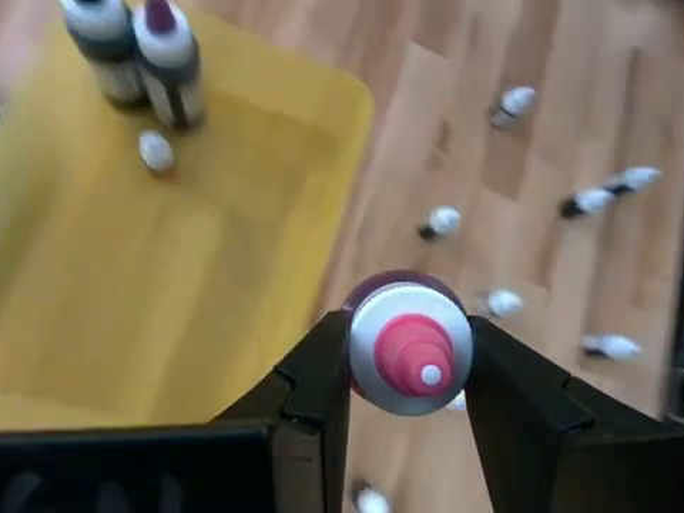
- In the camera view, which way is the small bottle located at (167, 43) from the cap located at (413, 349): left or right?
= left
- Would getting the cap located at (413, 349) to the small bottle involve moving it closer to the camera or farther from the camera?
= farther
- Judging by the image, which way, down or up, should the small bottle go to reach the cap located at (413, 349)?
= down
